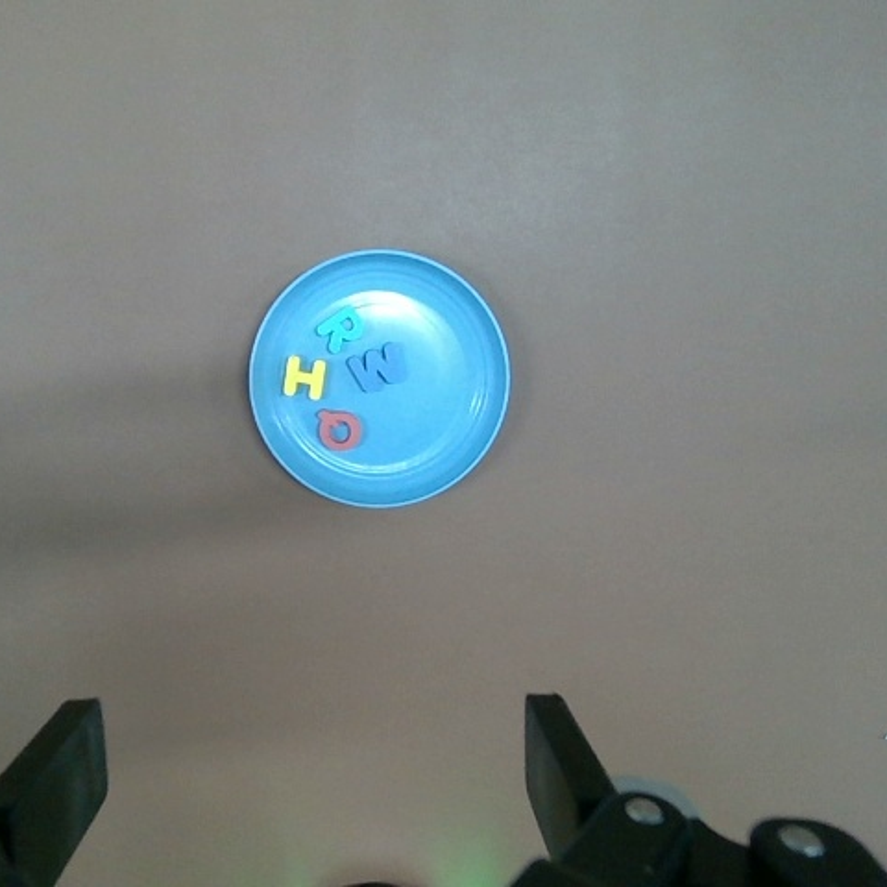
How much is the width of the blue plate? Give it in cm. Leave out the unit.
19.6
